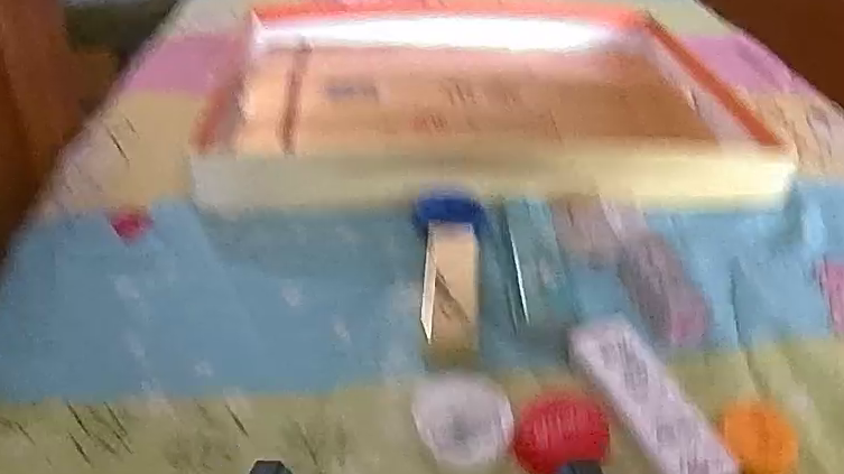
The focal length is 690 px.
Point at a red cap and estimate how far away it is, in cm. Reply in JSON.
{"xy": [558, 428], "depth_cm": 20.9}
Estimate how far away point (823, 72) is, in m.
0.792
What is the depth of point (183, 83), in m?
0.424
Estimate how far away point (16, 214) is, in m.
0.304
